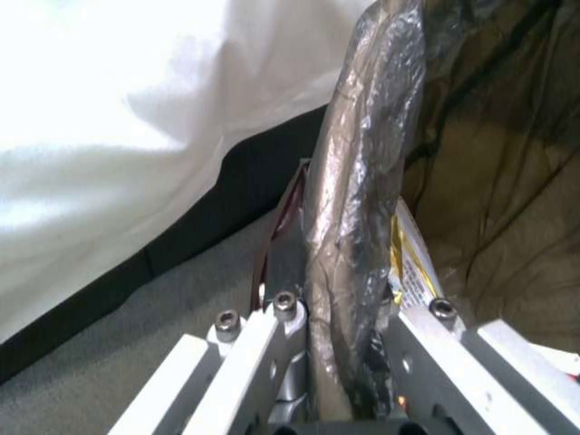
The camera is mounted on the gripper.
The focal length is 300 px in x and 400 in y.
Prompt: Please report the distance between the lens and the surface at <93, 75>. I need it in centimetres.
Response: 11.4

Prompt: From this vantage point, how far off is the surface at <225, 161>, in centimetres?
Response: 26.1

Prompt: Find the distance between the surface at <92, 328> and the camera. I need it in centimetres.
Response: 25.9

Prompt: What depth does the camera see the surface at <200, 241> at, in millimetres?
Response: 305

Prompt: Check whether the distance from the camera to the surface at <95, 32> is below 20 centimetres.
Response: Yes

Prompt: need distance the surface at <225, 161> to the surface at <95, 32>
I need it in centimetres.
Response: 15.2

